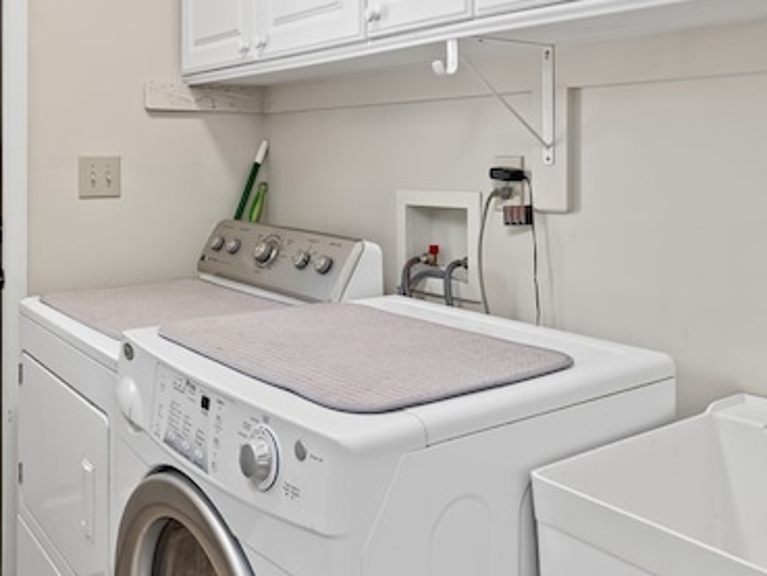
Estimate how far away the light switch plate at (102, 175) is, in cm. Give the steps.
Opposite edges: (77, 177), (122, 177)
True span ≈ 12.6 cm
Apparent span = 122 - 77 = 45 px
Focal length ≈ 800 px
Depth = focal length * true span / apparent span = 800 * 12.6 / 45 = 224.0 cm
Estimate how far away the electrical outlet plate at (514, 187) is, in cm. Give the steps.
Opposite edges: (502, 155), (502, 208)
True span ≈ 11.5 cm
Apparent span = 208 - 155 = 53 px
Depth = focal length * true span / apparent span = 800 * 11.5 / 53 = 173.6 cm
